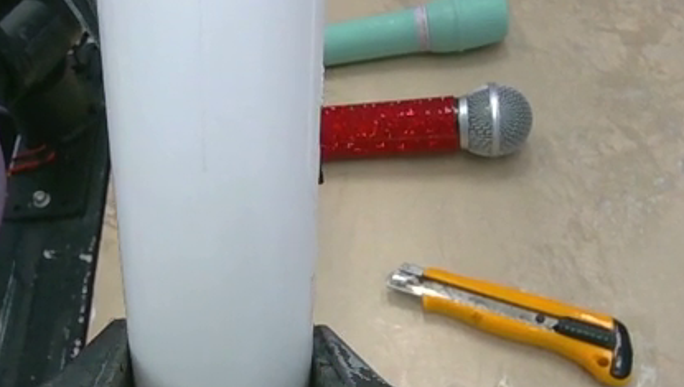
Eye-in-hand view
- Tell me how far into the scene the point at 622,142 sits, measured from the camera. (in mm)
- The camera sees the point at 622,142 at a depth of 532 mm.
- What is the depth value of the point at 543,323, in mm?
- The estimated depth of the point at 543,323 from the camera is 438 mm.
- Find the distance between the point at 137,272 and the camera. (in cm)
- Along the camera's viewing axis, the point at 137,272 is 10.6 cm out.
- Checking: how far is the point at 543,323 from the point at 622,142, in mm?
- Between the point at 543,323 and the point at 622,142, the distance is 165 mm.
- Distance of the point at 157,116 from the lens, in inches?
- The distance from the camera to the point at 157,116 is 3.8 in.
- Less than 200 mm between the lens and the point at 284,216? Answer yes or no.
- Yes.
